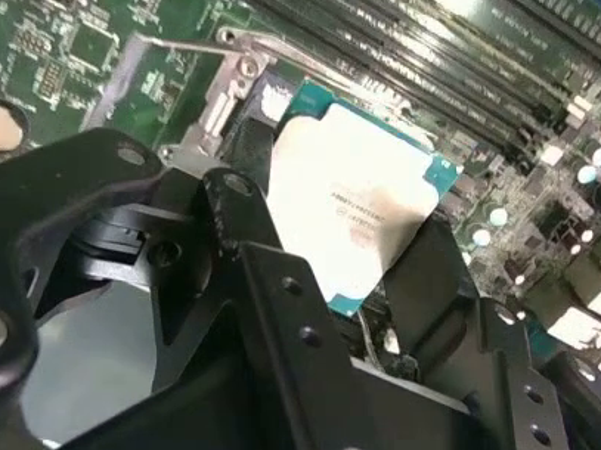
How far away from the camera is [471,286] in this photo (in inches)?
5.07

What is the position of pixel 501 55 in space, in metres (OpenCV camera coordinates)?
(0.081, -0.068, 0.234)

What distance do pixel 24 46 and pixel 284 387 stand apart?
0.703 feet

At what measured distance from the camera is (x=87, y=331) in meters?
0.240

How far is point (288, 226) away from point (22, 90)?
0.155 m

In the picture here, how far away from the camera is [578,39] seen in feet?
0.736

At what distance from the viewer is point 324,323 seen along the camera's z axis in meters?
0.082

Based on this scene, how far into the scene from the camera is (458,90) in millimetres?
240

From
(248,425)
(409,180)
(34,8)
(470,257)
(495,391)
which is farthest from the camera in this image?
(470,257)

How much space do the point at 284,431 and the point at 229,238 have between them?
0.121 feet

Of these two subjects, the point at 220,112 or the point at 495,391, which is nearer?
the point at 495,391

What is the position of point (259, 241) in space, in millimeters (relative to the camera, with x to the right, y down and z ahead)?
(-7, 3, 97)

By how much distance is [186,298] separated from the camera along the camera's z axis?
0.104 meters

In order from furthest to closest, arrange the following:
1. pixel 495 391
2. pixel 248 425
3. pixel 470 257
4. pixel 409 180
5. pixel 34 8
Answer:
1. pixel 470 257
2. pixel 34 8
3. pixel 409 180
4. pixel 495 391
5. pixel 248 425

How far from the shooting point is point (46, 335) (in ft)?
0.743

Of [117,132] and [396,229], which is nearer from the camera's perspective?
[117,132]

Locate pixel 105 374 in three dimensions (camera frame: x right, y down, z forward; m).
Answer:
(-0.076, 0.058, 0.227)

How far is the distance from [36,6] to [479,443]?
221 millimetres

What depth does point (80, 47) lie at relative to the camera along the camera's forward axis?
0.758 feet

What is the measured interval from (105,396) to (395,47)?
17.5 centimetres

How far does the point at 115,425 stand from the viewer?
6.4cm

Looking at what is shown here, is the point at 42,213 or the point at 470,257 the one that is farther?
the point at 470,257

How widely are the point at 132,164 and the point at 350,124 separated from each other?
0.054 meters
